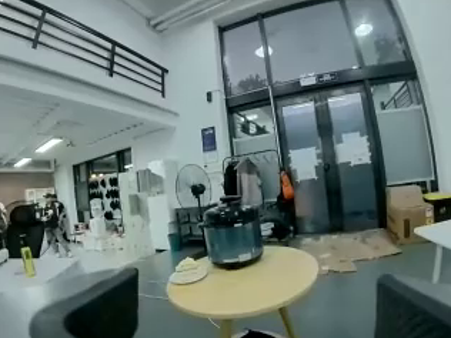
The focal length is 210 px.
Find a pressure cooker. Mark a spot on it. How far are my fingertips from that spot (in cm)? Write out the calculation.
Where the fingertips would meet: pixel (243, 273), depth: about 10.7 cm
Pressure cooker: pixel (233, 234), depth: about 83.3 cm
Forward = object depth - fingertip depth = 83.3 - 10.7 = 72.6 cm
Right of the fingertips: about -8.5 cm
Down from the fingertips: about 19.4 cm
Total distance = sqrt(forward^2 + right^2 + down^2) = sqrt(72.6^2 + (-8.5)^2 + 19.4^2) = 75.6 cm
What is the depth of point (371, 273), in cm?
189.4
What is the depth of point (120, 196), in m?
4.077
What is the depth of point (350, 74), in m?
3.363
